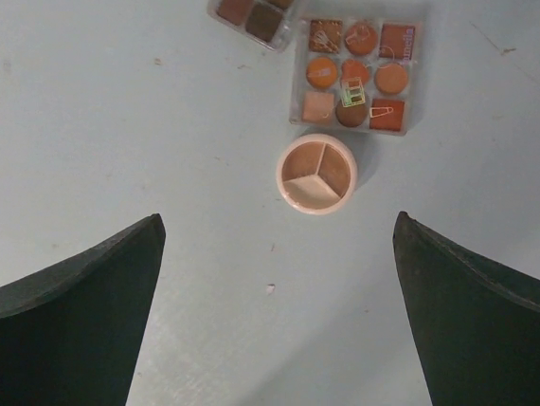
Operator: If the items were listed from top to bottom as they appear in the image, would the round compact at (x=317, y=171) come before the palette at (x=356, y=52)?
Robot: No
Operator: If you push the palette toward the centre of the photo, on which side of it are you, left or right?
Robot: Right
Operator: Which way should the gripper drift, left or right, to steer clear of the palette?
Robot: Left
